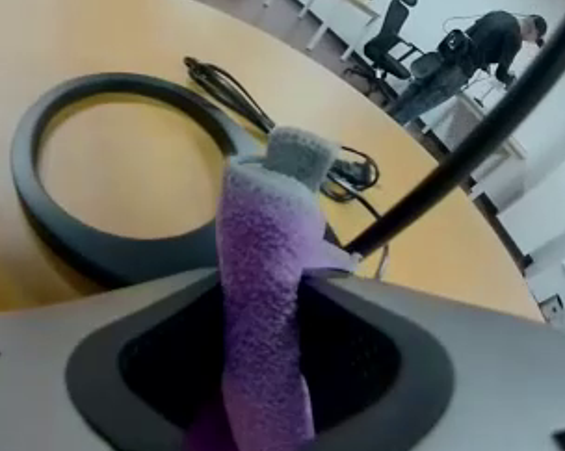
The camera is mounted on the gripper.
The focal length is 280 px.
Of the point at (175, 130) and the point at (99, 119), the one farther from the camera is the point at (175, 130).
Straight-line distance, the point at (106, 64) to the point at (71, 51): 33 millimeters.
Between the point at (175, 130) and the point at (324, 80), the distance is 278 millimeters.
Looking through the camera, the point at (106, 64) is about 172 millimeters away.
In the real scene, the point at (394, 69) and the point at (443, 93) are separated by 727 millimeters, point to point.
